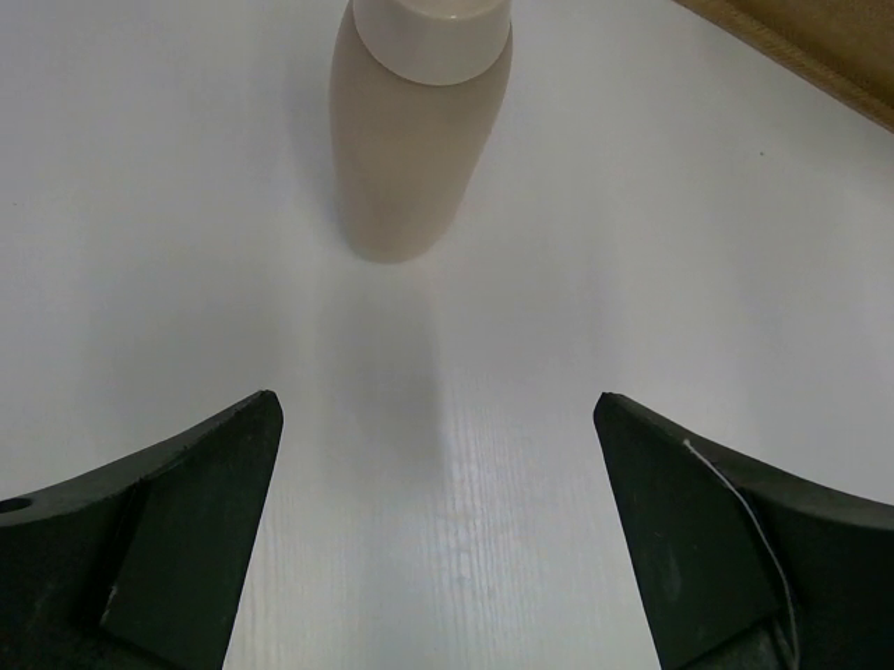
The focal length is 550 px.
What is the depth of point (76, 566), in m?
0.068
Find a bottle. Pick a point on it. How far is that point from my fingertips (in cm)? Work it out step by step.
Where the fingertips would meet: pixel (442, 410), depth ≈ 14.9 cm
Bottle: pixel (421, 66), depth ≈ 14.9 cm
Ahead = object depth - fingertip depth = 14.9 - 14.9 = 0.0 cm
Right of the fingertips ≈ -0.6 cm
Down from the fingertips ≈ -9.5 cm
Distance = sqrt(ahead^2 + right^2 + down^2) = sqrt(0.0^2 + (-0.6)^2 + (-9.5)^2) = 9.5 cm
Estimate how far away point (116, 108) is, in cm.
27.7
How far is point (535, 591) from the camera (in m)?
0.279
